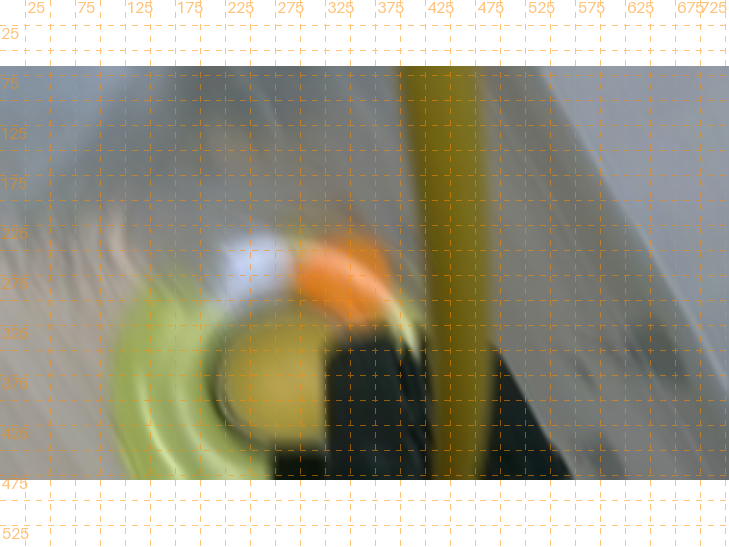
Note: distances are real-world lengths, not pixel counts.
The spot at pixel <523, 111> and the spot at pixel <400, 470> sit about 6.0 inches from each other.
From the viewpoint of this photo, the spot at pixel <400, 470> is 3.2 inches away.
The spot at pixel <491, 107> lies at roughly 9.0 inches from the camera.
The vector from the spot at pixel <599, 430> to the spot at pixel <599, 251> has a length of 3.2 inches.
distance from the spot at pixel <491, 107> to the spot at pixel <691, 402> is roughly 3.6 inches
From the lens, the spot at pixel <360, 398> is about 3.8 inches away.
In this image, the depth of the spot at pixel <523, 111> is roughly 8.5 inches.
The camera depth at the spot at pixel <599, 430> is 11.0 inches.
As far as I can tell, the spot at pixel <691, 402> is 8.8 inches from the camera.
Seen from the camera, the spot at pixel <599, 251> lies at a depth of 8.7 inches.
